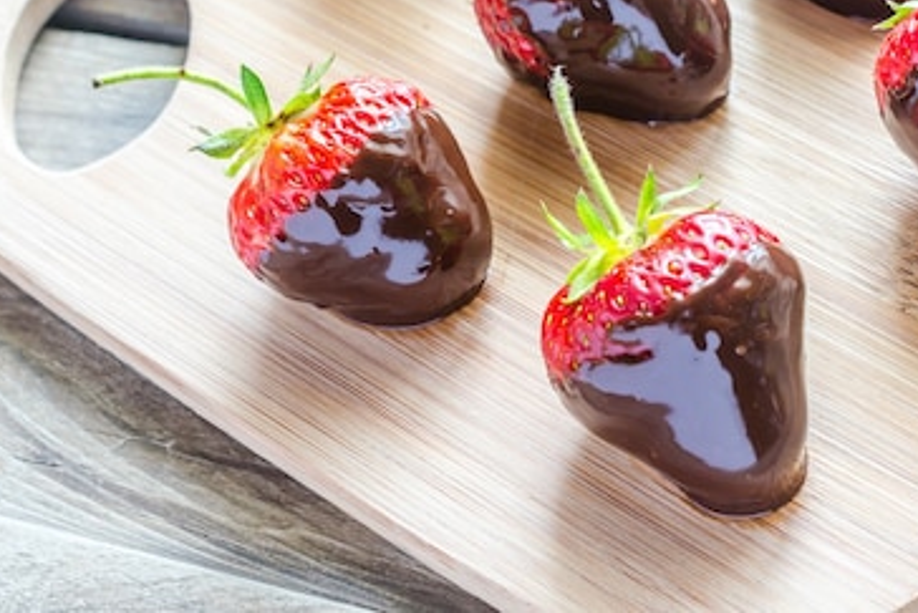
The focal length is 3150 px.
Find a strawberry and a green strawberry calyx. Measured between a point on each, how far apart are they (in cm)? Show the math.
Strawberry: at (682, 339), depth ≈ 43.4 cm
Green strawberry calyx: at (245, 97), depth ≈ 45.6 cm
Offset in the image plane ≈ 7.1 cm
Depth offset = 45.6 − 43.4 = 2.2 cm
Distance = √(offset in the image plane² + depth offset²) = √(7.1² + 2.2²) = 7.4 cm
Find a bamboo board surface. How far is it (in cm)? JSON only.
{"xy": [470, 389], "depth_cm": 46.7}
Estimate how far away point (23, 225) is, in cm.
49.6
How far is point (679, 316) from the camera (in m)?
0.433
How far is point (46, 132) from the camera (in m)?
0.526
